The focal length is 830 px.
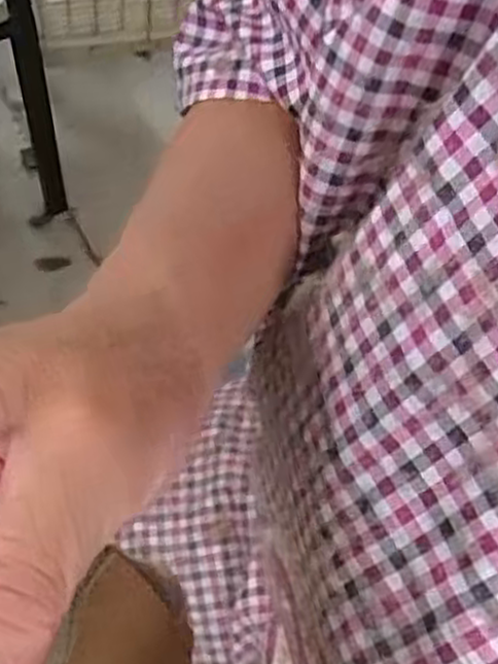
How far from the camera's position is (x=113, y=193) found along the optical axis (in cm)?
127.2

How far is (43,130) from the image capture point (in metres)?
1.089

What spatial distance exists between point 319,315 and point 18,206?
1078 mm

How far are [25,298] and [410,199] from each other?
38.66 inches

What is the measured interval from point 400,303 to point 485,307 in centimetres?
2.7

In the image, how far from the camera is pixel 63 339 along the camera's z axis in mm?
179

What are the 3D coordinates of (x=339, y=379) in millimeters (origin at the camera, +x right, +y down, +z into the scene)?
(27, 15, 266)

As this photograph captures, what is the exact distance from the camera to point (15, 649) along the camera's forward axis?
150 mm

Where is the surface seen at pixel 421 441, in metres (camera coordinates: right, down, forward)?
(0.048, 0.031, 0.245)

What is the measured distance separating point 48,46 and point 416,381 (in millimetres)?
1292

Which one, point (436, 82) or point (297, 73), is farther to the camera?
point (297, 73)

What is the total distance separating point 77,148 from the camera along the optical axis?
4.062 feet

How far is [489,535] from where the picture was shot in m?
0.233

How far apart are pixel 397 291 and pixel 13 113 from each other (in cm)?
117.8

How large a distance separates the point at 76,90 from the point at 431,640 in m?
1.334

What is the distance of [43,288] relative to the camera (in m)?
1.172

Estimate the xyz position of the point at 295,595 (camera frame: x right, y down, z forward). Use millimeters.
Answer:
(15, 94, 302)

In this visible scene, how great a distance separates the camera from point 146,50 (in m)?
1.403

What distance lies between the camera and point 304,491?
281 mm

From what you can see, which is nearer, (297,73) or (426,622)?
(426,622)
